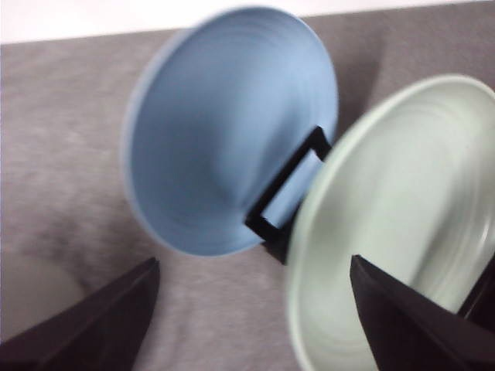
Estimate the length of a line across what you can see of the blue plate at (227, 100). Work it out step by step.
Actual size ≈ 19.1 cm
Edge pixels: (150, 232), (298, 18)
Size in the image = √((298 − 150)² + (232 − 18)²) = 260 px
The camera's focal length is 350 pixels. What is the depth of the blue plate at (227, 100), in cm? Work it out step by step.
Depth = focal length × actual size ÷ size in the image = 350 × 19.1 ÷ 260 = 25.7 cm
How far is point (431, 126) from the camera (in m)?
0.219
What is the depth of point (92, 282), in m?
0.404
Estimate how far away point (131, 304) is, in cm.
10.0
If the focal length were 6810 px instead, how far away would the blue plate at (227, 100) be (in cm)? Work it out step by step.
Depth = focal length × actual size ÷ size in the image = 6810 × 19.1 ÷ 260 = 500.3 cm
